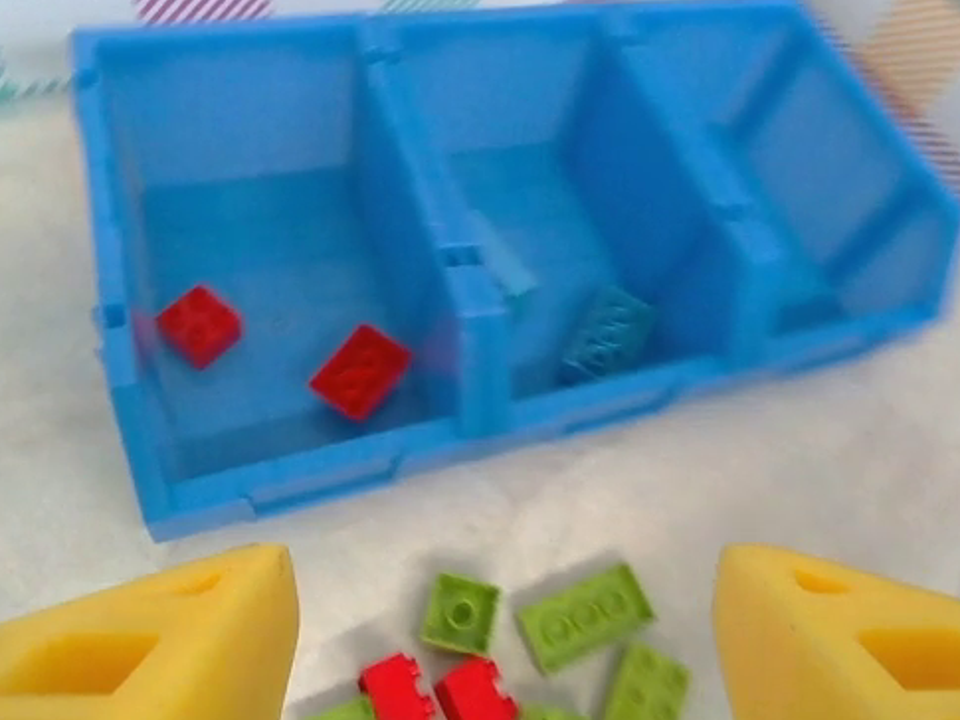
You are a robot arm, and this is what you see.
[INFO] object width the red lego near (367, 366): 1.9 inches
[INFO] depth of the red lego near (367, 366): 16.1 inches
